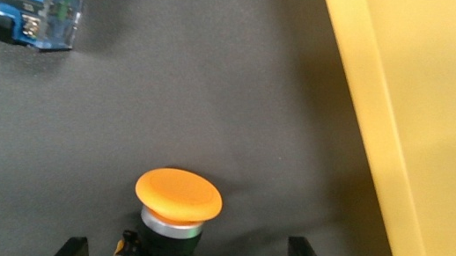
Question: Any idea how wide the yellow button located at (179, 195) is? Roughly is fine.
Answer: about 0.04 m

Question: The yellow button located at (179, 195) — depth? Roughly is fine.
Answer: about 0.15 m

